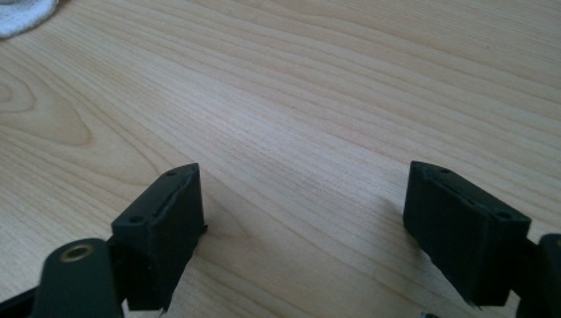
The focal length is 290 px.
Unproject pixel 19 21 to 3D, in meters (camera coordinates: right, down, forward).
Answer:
(-0.140, -0.074, 0.154)

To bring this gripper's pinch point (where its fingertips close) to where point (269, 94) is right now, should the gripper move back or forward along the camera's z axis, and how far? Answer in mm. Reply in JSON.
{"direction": "forward", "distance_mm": 23}

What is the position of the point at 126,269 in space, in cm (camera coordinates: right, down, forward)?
(-3.3, 2.3, 6.1)

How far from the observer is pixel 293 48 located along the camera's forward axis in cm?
15.1

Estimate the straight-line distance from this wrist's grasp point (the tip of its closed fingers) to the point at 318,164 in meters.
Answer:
0.010

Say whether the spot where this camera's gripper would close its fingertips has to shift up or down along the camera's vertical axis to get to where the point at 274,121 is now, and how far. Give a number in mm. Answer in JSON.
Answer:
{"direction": "up", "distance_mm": 25}

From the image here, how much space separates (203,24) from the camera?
0.160 metres

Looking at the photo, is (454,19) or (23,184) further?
(454,19)

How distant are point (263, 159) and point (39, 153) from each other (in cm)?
9.4

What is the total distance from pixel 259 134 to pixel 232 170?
2.0cm

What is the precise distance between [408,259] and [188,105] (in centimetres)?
11.0

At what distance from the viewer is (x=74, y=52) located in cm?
14.9

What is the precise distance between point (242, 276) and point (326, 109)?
79mm

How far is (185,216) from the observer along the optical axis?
7.6cm

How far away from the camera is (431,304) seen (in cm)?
9.2

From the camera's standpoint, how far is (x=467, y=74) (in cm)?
14.3

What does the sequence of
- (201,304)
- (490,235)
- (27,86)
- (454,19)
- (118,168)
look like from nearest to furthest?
(490,235), (201,304), (118,168), (27,86), (454,19)

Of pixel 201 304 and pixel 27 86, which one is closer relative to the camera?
pixel 201 304

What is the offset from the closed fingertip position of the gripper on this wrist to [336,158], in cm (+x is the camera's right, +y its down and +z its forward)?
(1.5, -0.9, 0.6)

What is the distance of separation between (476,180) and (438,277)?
44 mm

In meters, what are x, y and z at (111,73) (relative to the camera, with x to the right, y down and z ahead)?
(-0.083, -0.043, 0.142)

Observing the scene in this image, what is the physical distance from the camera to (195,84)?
0.453ft

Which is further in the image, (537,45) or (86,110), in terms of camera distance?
(537,45)

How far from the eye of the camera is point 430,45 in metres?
0.153

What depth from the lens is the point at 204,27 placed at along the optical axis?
0.521 ft

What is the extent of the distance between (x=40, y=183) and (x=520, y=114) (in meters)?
0.208

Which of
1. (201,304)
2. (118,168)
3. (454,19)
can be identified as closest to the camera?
(201,304)
